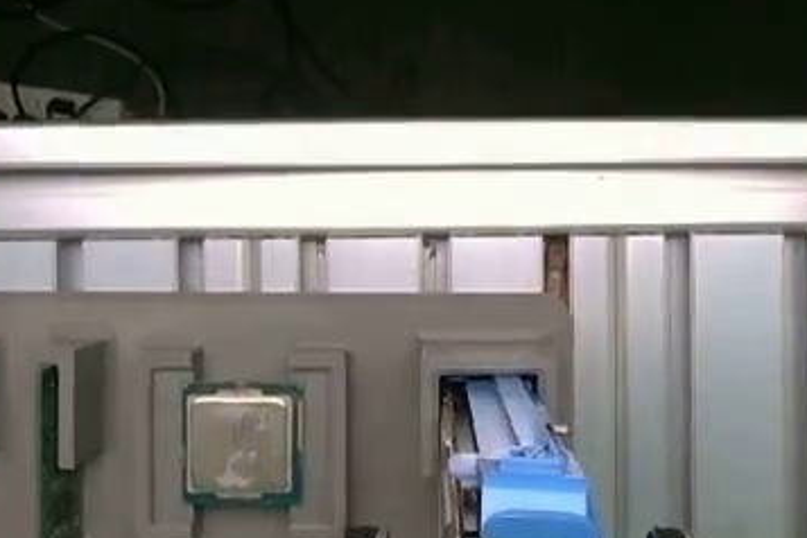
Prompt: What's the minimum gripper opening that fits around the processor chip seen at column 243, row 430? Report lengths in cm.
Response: 3.5 centimetres

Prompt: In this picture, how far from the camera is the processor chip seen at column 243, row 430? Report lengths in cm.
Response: 27.2 centimetres

